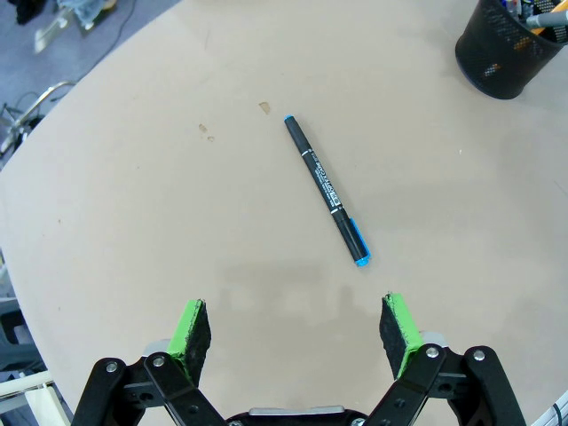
Range to the spot at pixel (x=78, y=351)? A rough figure will do. Reply in plain English.
=> I'd say 0.27 m.
What's the camera depth reading for the spot at pixel (x=248, y=236)? A rough figure will do. Reply in plain English.
=> Approximately 0.26 m.
How far is the spot at pixel (x=351, y=143) from me, looking through this camera? A rough figure will do. Reply in plain English.
=> The spot at pixel (x=351, y=143) sits about 0.25 m away.
depth from camera for the spot at pixel (x=444, y=305)
A rough figure will do. Reply in plain English.
=> The spot at pixel (x=444, y=305) sits about 0.23 m away.
